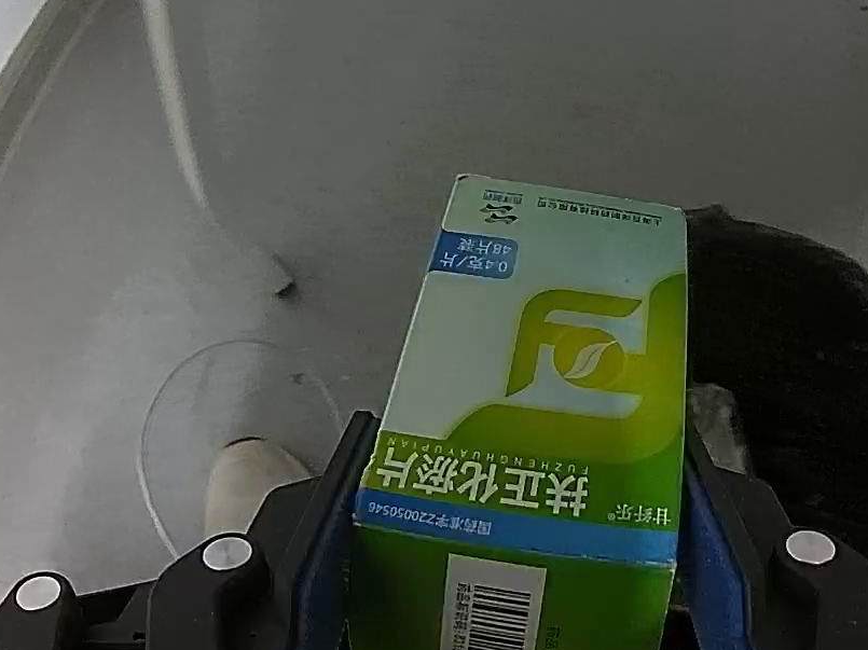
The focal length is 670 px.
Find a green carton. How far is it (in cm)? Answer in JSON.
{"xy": [523, 476], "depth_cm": 9.0}
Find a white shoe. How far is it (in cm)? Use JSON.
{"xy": [248, 467], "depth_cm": 47.2}
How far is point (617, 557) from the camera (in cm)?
8.1
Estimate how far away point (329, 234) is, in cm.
59.7
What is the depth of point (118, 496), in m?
0.504
